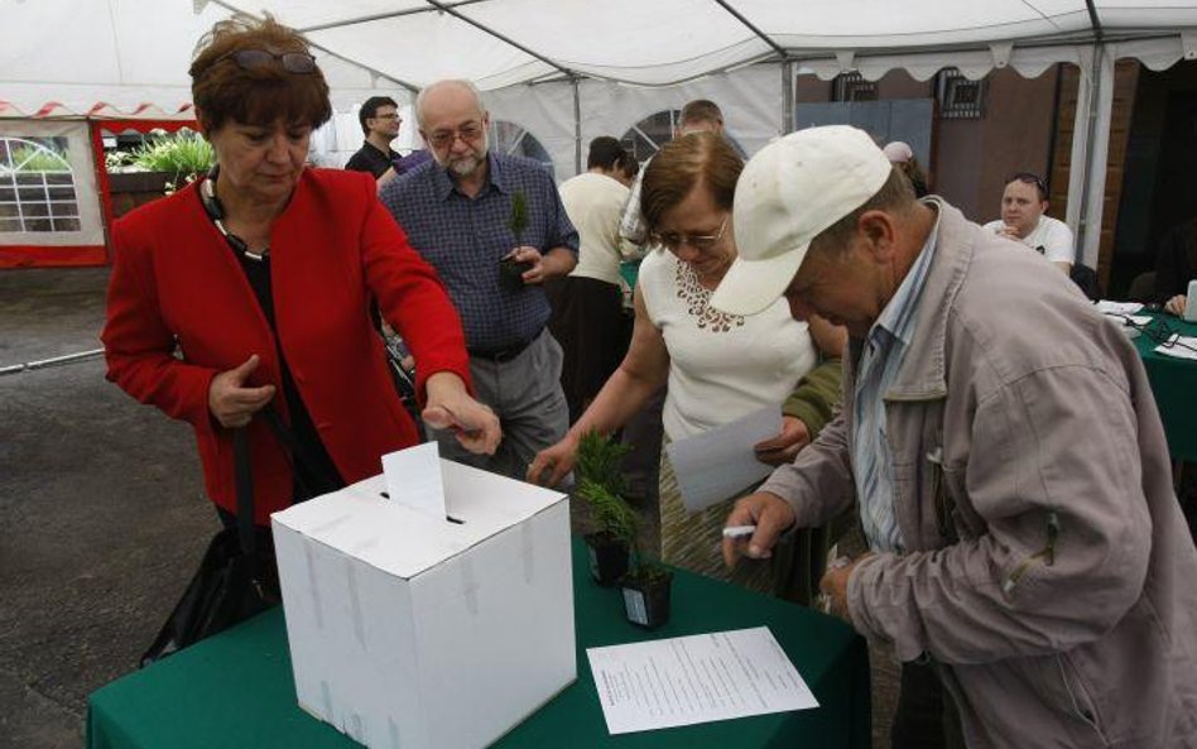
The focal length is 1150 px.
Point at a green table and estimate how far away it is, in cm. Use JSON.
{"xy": [269, 711], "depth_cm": 144.0}
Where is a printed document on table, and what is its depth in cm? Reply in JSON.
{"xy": [695, 680], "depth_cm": 148.5}
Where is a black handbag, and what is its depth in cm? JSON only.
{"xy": [224, 575], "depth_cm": 165.5}
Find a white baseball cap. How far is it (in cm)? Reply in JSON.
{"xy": [794, 209], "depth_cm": 131.0}
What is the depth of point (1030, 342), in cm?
121.9
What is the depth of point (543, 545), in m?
1.362
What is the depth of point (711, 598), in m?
1.689
